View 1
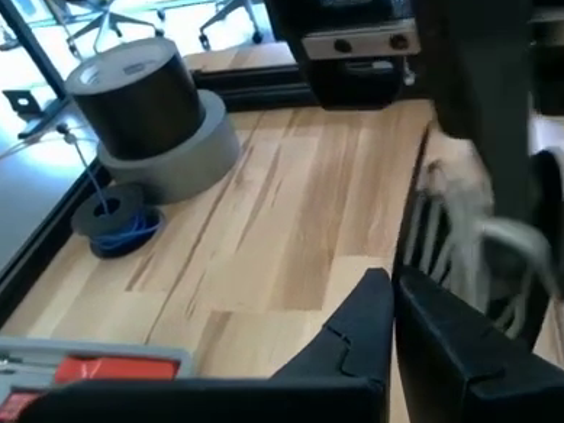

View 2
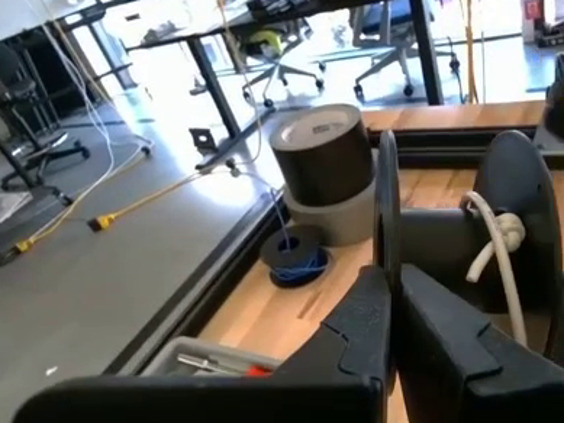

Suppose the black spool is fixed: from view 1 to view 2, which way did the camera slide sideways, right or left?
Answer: Left.
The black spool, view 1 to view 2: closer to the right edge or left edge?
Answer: Right edge.
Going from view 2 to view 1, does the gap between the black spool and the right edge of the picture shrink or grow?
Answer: Grow.
